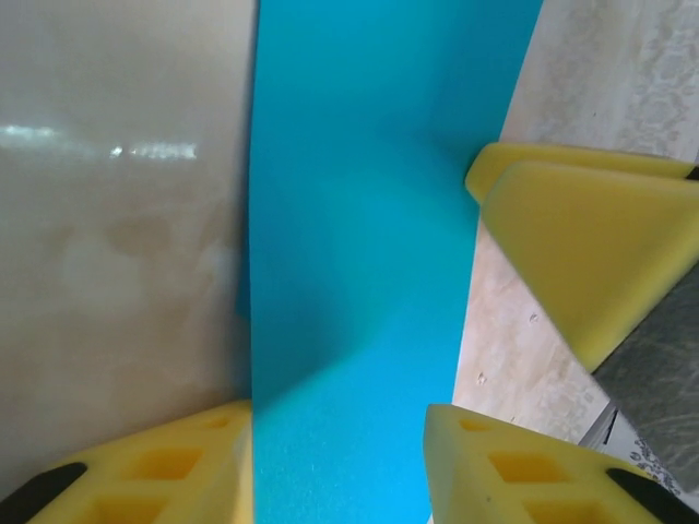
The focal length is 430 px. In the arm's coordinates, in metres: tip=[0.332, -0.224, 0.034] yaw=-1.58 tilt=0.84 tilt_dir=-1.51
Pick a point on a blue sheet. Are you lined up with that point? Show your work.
Blue sheet: at (382, 95)
Going straight down, the gripper lands at: (294, 388)
Error right in the picture ≈ 0.029 m
Error up in the picture ≈ 0.066 m
Picture right, in the arm's axes = (cos(yaw), sin(yaw)) = (cos(-1.58), sin(-1.58)) = (-0.009, -1.000)
Picture up, in the arm's axes = (-sin(yaw), cos(yaw)) = (1.000, -0.009)
Move = error right × picture right + error up × picture up = 0.029 × (-0.009, -1.000) + 0.066 × (1.000, -0.009) = (0.066, -0.030) m
Goal = tip + move = (0.332, -0.224) + (0.066, -0.030) = (0.398, -0.254) m
Length of the move = √(0.066² + (-0.030)²) = 0.072 m
Lined up (within 0.02 m)? 0.072 ≥ 0.02, so no
